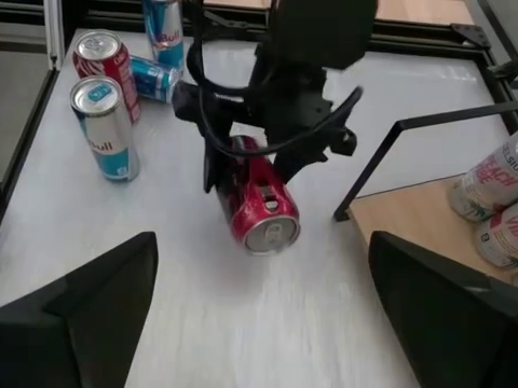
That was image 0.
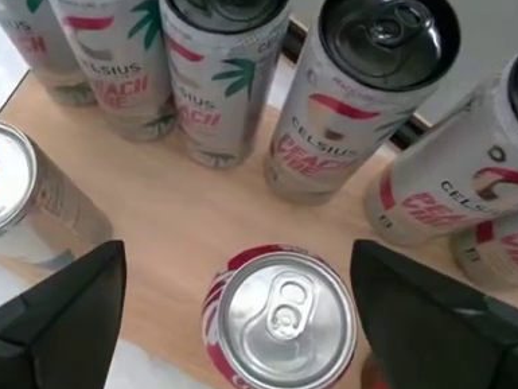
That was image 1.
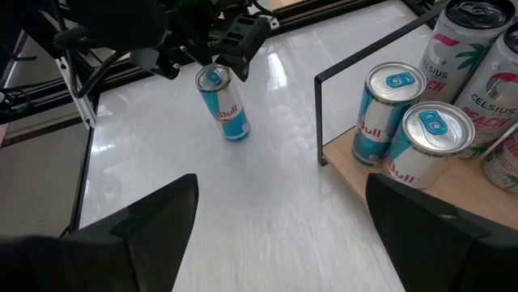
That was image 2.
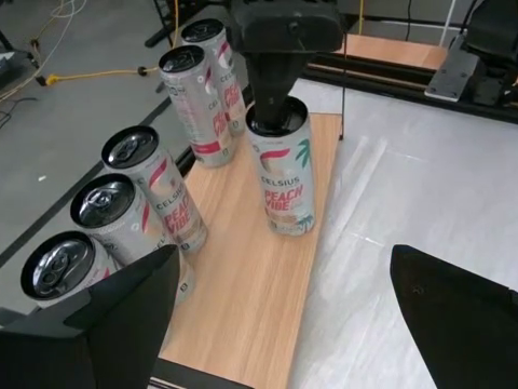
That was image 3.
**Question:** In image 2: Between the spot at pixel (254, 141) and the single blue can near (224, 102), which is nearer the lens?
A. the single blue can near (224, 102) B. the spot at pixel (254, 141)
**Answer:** A

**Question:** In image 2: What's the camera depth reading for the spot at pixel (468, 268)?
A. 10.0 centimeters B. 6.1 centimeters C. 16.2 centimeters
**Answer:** B

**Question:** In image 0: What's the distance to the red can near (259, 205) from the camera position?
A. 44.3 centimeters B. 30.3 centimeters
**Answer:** B

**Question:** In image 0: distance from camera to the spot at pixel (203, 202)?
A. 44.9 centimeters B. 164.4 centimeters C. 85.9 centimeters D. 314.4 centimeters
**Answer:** A

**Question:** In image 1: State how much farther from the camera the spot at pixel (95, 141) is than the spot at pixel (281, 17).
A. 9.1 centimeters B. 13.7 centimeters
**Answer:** B

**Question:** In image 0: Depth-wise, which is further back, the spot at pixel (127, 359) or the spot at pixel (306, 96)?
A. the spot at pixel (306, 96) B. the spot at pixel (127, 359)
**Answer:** A

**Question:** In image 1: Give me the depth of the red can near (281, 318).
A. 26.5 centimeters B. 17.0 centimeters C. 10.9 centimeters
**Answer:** B

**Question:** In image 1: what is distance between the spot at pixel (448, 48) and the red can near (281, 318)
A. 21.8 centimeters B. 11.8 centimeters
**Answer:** B

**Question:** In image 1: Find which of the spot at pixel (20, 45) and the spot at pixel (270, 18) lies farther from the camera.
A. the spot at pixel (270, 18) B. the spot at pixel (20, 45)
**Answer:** B

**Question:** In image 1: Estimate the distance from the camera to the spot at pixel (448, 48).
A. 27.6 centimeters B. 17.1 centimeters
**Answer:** B

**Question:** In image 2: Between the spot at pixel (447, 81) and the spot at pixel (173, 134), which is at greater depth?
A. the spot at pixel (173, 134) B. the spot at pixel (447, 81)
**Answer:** A

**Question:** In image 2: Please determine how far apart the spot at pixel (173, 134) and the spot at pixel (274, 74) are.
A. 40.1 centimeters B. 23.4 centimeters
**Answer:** B

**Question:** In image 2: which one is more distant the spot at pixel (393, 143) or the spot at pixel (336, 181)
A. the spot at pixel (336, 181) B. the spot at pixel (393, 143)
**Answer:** A

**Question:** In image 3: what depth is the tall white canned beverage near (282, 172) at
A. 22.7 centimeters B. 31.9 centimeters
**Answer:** B

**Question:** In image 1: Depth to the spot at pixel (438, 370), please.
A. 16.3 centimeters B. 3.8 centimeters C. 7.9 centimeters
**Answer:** C

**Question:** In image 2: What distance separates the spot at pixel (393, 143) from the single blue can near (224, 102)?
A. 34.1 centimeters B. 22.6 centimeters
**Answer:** B

